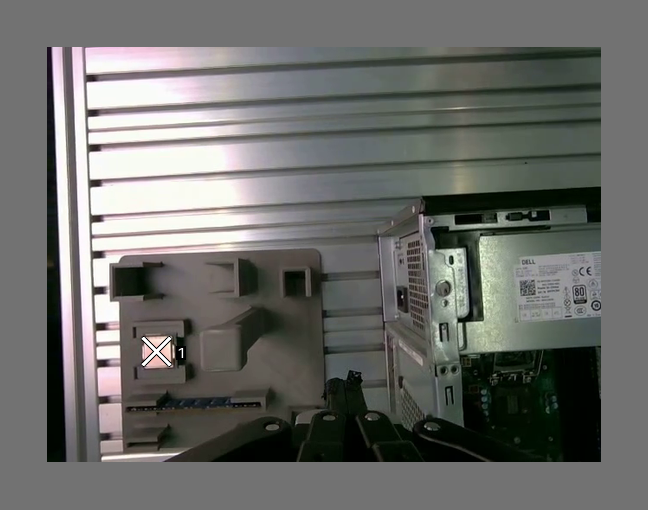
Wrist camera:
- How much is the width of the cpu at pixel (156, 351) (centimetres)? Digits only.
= 3.3
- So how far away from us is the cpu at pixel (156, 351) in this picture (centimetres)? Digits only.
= 35.6
